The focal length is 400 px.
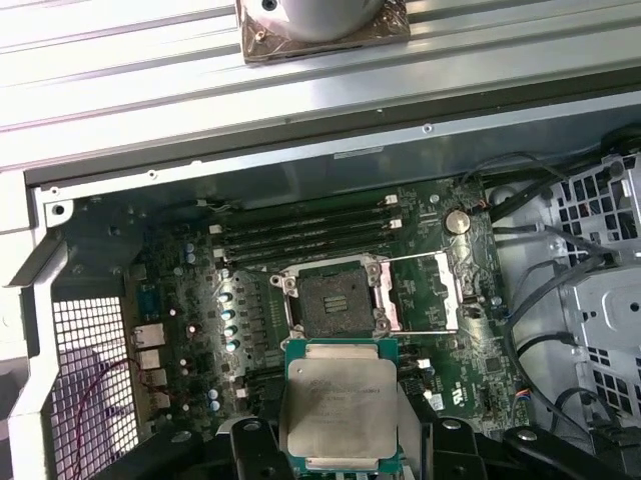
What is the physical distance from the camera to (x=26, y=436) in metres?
0.191

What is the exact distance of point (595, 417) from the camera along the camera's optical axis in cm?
33.8

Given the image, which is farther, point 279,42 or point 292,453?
point 279,42

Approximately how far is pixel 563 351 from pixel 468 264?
11.6cm

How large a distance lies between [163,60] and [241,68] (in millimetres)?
77

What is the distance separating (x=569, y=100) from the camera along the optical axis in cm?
19.4

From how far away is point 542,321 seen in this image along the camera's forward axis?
0.345m

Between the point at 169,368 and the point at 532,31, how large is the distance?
0.447m

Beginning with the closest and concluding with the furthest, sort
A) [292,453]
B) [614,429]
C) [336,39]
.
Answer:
[292,453], [614,429], [336,39]

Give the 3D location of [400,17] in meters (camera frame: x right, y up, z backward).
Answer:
(0.077, 0.212, -0.368)

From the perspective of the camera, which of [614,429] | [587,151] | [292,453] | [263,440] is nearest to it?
[263,440]

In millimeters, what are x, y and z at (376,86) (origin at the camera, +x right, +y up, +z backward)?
(54, 149, -372)

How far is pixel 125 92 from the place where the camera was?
379 millimetres

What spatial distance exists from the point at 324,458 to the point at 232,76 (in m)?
0.344

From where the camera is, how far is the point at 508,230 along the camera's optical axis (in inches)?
13.84

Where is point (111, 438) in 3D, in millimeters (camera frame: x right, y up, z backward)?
(-138, -130, -262)

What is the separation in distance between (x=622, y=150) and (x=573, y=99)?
0.404 ft

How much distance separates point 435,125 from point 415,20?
0.809 feet

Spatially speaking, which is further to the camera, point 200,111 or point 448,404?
point 200,111

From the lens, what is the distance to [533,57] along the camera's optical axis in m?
0.364

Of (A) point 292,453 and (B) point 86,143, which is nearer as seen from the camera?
(A) point 292,453

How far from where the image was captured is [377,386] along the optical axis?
0.156 meters

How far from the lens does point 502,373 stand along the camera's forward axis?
1.083 ft
